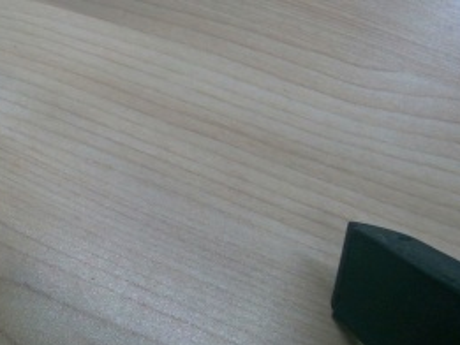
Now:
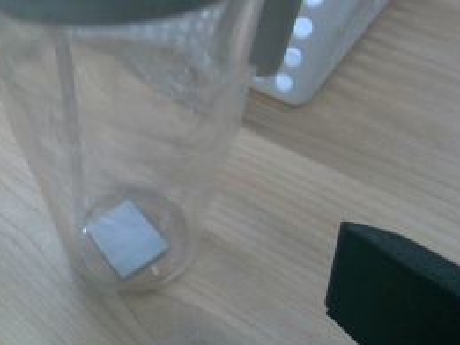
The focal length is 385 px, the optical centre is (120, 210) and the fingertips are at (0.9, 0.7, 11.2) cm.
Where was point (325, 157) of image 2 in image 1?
[115, 15]
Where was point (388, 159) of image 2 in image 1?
[190, 10]
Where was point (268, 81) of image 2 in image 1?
out of view
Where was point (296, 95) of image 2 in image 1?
out of view
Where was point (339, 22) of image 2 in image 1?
out of view
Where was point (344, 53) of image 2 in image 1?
out of view
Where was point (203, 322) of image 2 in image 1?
out of view
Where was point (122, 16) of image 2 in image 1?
out of view
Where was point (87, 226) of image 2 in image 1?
out of view
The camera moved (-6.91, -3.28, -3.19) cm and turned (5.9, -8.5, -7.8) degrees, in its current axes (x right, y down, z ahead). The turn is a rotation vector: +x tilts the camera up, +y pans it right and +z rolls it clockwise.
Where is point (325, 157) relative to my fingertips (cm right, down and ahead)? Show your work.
Match in image 1: (115, 15)
Lens distortion: small
Corrected for the turn = (115, 15) rotated by (-5.9, 8.5, 7.8) degrees = (194, 65)
Parallax in x = 194 - 325 = -131 px
Pixels from centre = 194 - 120 = 74 px
Depth = (focal length * move right - pixels from centre * move ahead) / parallax = (385 * (-6.91) - 74 * (-3.19)) / (-131) = (-2660.35 - (-236.06)) / (-131) = -2424.29 / (-131) = 18.5 cm
Right of the camera = (x - centre x) * depth / focal length = (325 - 120) * 18.5 / 385 = 9.9 cm
Down from the camera = (y - centre y) * depth / focal length = (157 - 210) * 18.5 / 385 = -2.5 cm
Offset = (right, down, depth) - fingertips = (9.9, -2.5, 18.5) - (0.9, 0.7, 11.2) = (9.0, -3.2, 7.3) cm
Between the fingers? no
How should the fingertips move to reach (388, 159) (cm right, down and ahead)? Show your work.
Match in image 1: (190, 10)
Lens distortion: small
Corrected for the turn = (190, 10) rotated by (-5.9, 8.5, 7.8) degrees = (271, 66)
Parallax in x = 271 - 388 = -117 px
Pixels from centre = 271 - 120 = 151 px
Depth = (focal length * move right - pixels from centre * move ahead) / parallax = (385 * (-6.91) - 151 * (-3.19)) / (-117) = (-2660.35 - (-481.69)) / (-117) = -2178.66 / (-117) = 18.6 cm
Right of the camera ~ 13.1 cm
Down from the camera ~ -2.5 cm
Offset = (right, down, depth) - fingertips = (13.1, -2.5, 18.6) - (0.9, 0.7, 11.2) = (12.2, -3.2, 7.4) cm
Between the fingers? no
